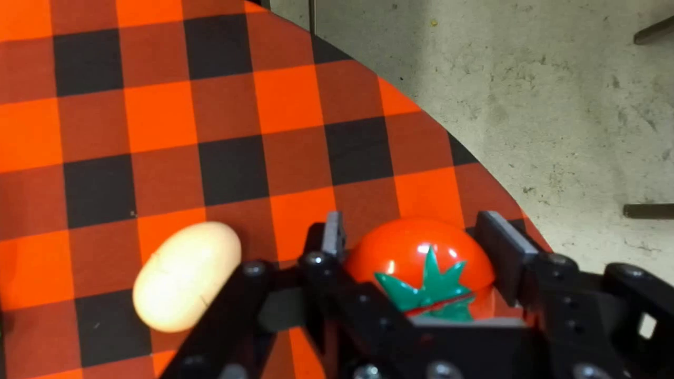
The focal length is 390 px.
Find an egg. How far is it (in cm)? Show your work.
Position in the image: (186, 271)
Edge pixels: (148, 325), (221, 223)
Span in the image = sqrt((221 - 148)**2 + (325 - 223)**2) = 125 px
Physical span ~ 6.4 cm
Depth = focal length * physical span / span in the image = 390 * 6.4 / 125 = 20.0 cm
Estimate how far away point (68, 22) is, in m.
0.25
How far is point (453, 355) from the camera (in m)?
0.09
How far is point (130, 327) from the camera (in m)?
0.23
